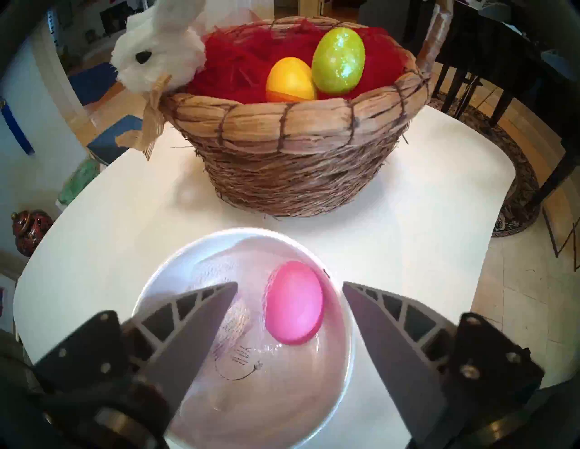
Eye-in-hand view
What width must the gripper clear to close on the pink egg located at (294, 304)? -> Something like 3.6 cm.
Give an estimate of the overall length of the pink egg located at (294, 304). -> I'd guess 5.1 cm.
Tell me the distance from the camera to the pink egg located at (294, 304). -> It's about 12.9 cm away.
